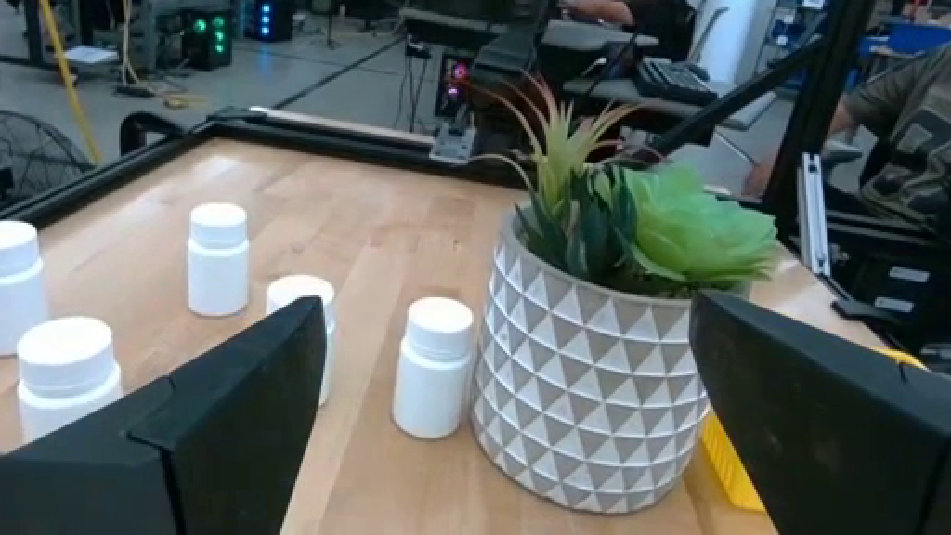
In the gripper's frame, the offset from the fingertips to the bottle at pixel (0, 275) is 261 mm to the left, 94 mm down and 202 mm forward.
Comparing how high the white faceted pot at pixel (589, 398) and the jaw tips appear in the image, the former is lower.
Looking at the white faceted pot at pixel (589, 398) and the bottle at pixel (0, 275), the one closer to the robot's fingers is the white faceted pot.
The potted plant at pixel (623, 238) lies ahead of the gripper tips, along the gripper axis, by 150 mm.
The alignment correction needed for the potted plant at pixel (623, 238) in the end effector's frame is 67 mm to the right and 49 mm down.
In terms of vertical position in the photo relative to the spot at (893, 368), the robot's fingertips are further up.
